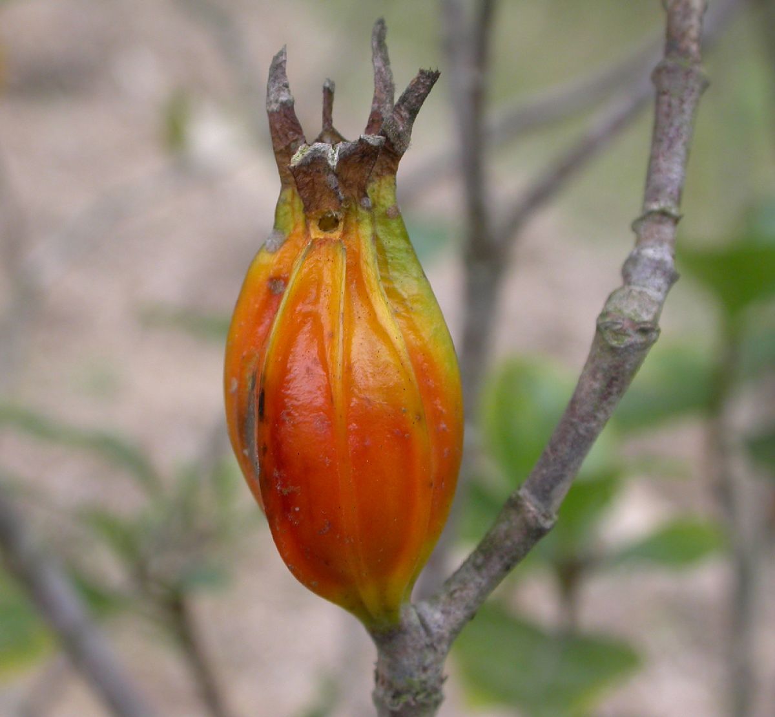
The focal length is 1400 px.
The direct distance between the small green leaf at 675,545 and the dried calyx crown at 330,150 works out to 9.3 centimetres.
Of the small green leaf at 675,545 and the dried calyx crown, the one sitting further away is the small green leaf.
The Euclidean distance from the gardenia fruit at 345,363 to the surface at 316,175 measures 1.3 centimetres.
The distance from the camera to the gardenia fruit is 9.7 centimetres.
